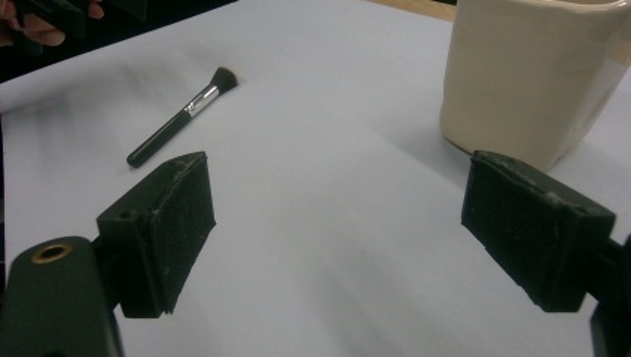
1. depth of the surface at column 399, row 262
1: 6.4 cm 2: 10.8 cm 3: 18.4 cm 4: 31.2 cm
3
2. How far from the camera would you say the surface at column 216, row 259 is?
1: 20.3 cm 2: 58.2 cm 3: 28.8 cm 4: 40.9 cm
1
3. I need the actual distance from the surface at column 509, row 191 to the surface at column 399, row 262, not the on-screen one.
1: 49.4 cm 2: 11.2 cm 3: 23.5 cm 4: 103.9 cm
2
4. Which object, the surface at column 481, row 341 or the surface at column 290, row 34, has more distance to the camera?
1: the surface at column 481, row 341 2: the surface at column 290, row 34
2
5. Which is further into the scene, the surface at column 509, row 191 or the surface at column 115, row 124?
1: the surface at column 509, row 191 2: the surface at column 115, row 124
2
